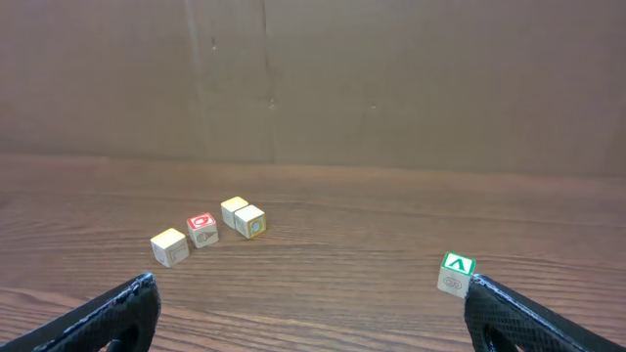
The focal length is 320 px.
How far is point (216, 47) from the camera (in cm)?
58.1
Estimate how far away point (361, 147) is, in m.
0.61
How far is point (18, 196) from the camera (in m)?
0.55
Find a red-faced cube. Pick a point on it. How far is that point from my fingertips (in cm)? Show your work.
Where the fingertips would meet: pixel (309, 291), depth ~ 9.5 cm
Red-faced cube: pixel (201, 224), depth ~ 40.6 cm
Ahead = object depth - fingertip depth = 40.6 - 9.5 = 31.1 cm
Right of the fingertips ~ -14.0 cm
Down from the fingertips ~ 2.9 cm
Distance = sqrt(ahead**2 + right**2 + down**2) = sqrt(31.1**2 + (-14.0)**2 + 2.9**2) = 34.2 cm
